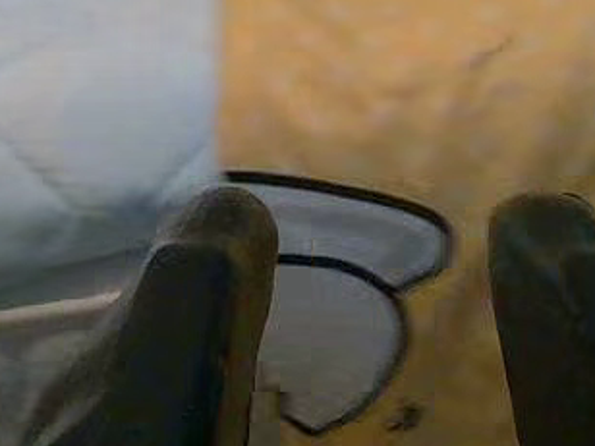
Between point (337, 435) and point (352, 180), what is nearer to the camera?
point (352, 180)

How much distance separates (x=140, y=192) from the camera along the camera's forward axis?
0.393 m

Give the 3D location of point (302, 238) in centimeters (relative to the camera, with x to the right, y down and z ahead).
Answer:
(0.3, 0.8, 40.6)

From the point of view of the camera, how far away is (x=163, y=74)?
40.2 cm

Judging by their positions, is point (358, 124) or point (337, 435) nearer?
point (358, 124)

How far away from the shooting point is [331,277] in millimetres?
417

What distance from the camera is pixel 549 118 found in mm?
378

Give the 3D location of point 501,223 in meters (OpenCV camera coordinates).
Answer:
(0.025, 0.000, 0.099)

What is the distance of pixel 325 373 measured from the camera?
1.488ft

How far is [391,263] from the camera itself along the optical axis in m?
0.410

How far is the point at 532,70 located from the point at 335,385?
20.6 cm

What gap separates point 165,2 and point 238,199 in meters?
0.355

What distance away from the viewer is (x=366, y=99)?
1.243ft

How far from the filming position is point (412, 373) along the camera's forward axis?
45.0 cm

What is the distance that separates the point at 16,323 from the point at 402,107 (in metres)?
0.229

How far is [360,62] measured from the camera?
1.251 ft

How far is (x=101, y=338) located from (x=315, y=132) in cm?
31.8

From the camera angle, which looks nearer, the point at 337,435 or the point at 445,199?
the point at 445,199

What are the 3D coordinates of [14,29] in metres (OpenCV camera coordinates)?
(-0.155, -0.106, 0.429)

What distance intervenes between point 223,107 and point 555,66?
164 mm

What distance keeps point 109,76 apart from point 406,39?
0.153 m
